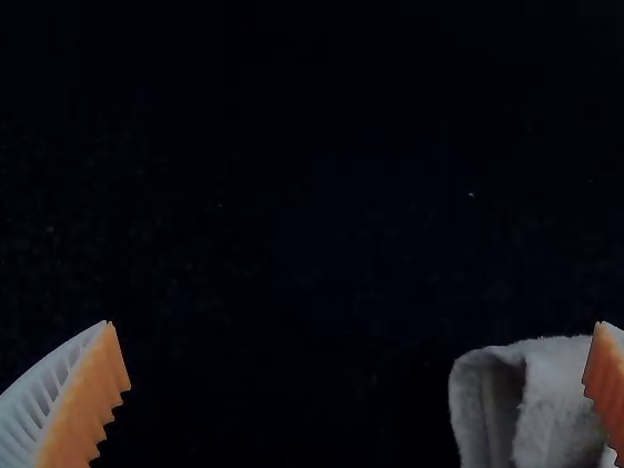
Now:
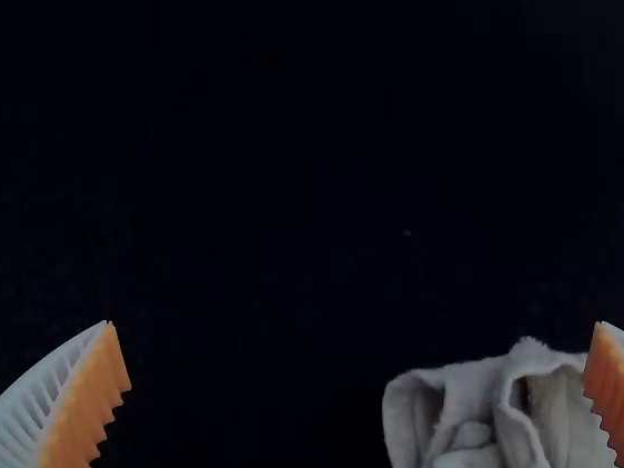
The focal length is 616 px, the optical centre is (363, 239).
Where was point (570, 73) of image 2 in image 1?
[620, 30]
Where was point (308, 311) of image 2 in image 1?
[369, 279]
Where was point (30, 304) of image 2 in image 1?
[55, 277]
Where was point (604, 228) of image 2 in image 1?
out of view
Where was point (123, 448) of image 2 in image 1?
[166, 440]
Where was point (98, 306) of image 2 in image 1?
[134, 277]
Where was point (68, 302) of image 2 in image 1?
[99, 275]
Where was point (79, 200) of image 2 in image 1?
[110, 157]
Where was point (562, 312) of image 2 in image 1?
[623, 280]
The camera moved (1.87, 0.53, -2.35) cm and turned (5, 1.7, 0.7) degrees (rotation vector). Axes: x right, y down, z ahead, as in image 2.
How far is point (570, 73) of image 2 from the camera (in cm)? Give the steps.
Match in image 1: (620, 30)
Lens distortion: too large to triangulate
Depth by eye ≈ 44.9 cm
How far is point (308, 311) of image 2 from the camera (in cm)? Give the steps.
Match in image 1: (369, 279)
Lens distortion: small
Without the rotation = (369, 279) rotated by (-5, -1.7, -0.7) degrees = (352, 333)
Parallax in x = 352 - 308 = 44 px
Pixels from centre = 352 - 363 = -11 px
Depth = (focal length · move right - pixels from centre · move ahead) / parallax = (616 · 1.87 - (-11) · (-2.35)) / 44 = (1151.92 - 25.85) / 44 = 1126.07 / 44 = 25.6 cm
